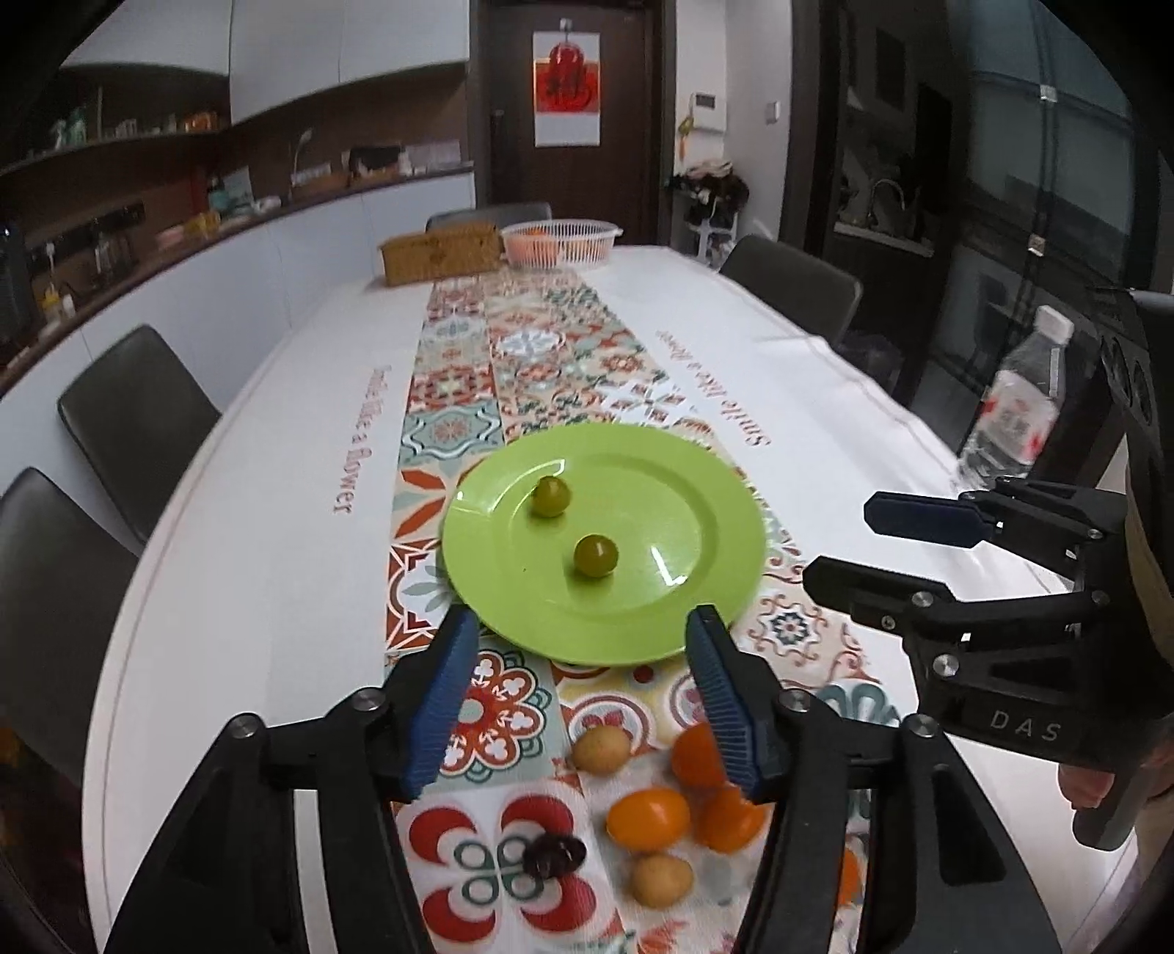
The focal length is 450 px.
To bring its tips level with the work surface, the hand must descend 121 millimetres.
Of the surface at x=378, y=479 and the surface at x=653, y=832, the surface at x=378, y=479 is lower.
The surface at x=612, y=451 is 15 millimetres above the work surface.
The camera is 235 millimetres above the work surface.
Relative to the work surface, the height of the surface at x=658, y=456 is 16 millimetres.
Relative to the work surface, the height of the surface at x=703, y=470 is 18 millimetres.
